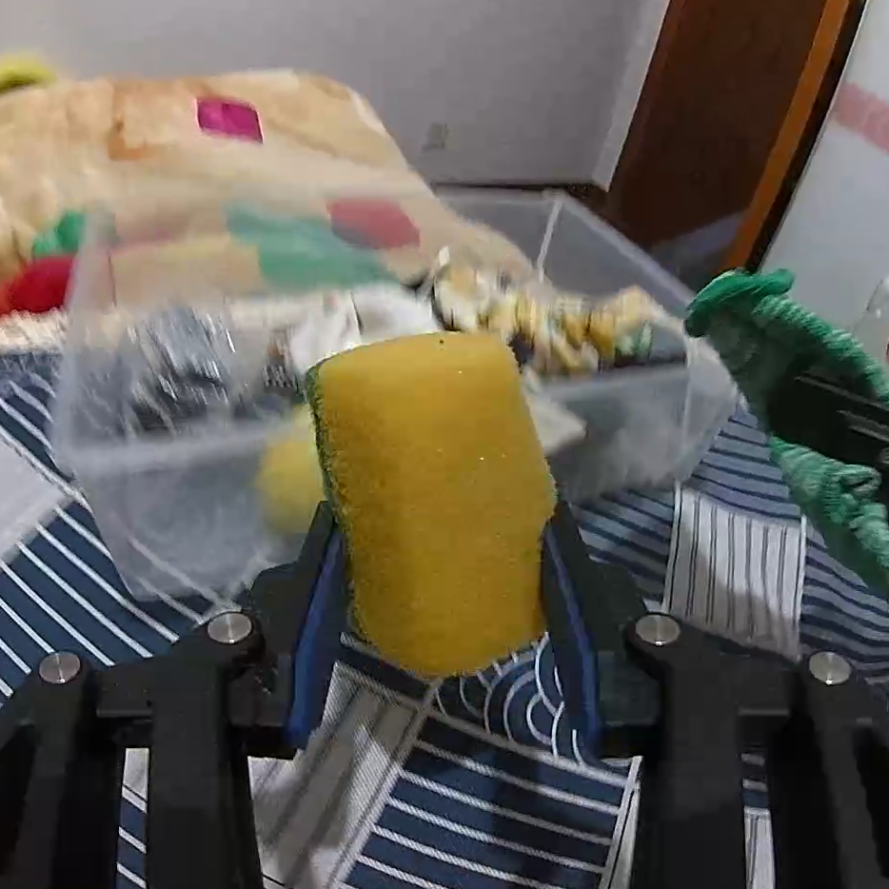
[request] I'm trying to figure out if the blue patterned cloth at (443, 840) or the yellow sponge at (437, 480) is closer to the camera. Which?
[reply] yellow sponge
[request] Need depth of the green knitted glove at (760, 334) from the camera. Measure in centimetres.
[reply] 14
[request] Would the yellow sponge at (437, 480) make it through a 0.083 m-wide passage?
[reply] yes
